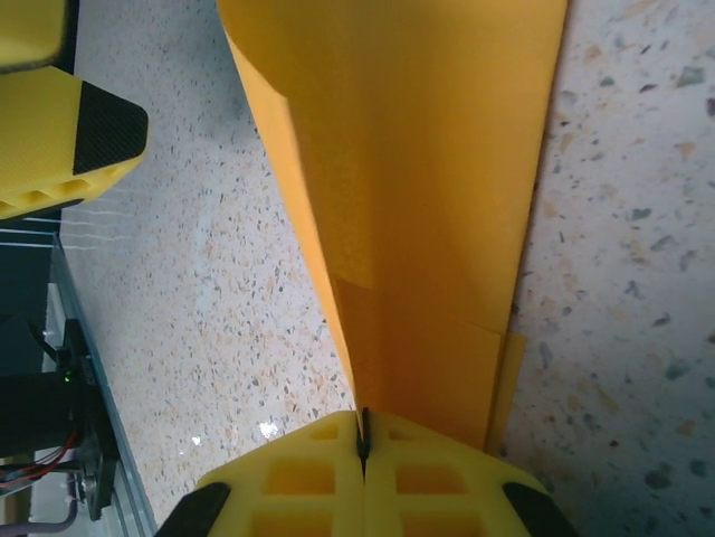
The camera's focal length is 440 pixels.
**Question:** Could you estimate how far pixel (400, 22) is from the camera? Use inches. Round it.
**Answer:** 4

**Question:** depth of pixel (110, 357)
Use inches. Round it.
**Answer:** 13

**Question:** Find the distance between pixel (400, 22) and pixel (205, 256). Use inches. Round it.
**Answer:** 5

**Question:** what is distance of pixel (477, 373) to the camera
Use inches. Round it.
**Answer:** 3

